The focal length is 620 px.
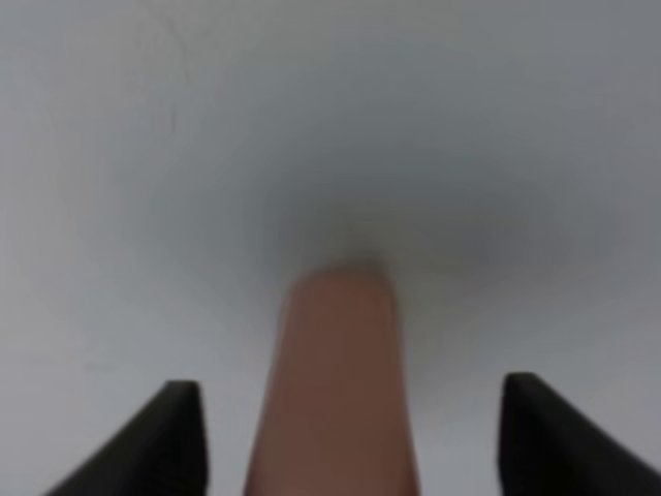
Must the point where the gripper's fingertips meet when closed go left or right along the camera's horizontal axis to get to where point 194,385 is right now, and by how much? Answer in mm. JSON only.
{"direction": "left", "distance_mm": 29}

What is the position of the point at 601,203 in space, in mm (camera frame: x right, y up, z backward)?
(65, 12, -150)

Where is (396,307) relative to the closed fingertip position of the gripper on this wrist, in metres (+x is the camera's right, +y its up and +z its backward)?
(0.012, 0.017, -0.038)

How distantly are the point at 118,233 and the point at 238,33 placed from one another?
56mm

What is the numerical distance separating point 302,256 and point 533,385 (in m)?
0.07

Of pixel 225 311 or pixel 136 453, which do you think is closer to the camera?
pixel 136 453

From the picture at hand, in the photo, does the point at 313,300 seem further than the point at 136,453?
Yes

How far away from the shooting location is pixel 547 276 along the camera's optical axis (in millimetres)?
155

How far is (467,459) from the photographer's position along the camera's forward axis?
0.561 ft

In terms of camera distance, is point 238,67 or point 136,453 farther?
point 238,67

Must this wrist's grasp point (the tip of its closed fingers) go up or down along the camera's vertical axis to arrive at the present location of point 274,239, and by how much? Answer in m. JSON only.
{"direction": "up", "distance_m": 0.034}

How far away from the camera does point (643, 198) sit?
0.15 metres

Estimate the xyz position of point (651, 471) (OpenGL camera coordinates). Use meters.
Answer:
(0.043, -0.029, -0.083)

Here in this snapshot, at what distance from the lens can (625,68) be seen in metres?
0.14

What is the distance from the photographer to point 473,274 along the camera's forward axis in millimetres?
155

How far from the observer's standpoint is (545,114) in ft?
0.47

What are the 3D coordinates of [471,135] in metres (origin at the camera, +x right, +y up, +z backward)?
(0.033, 0.027, -0.145)

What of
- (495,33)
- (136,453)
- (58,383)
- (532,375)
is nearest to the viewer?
(136,453)

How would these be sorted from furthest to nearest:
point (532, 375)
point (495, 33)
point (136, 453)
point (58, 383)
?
point (58, 383), point (495, 33), point (532, 375), point (136, 453)

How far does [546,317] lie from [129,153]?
0.11 m

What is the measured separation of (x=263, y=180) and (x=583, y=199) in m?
0.08

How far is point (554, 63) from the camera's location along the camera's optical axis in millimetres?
140

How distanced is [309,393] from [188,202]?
0.06m

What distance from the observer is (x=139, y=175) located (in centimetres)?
14.9

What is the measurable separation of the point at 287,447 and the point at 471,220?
0.08 metres

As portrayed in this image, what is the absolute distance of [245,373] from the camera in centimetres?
16.4

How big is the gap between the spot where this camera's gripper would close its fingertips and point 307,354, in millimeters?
14
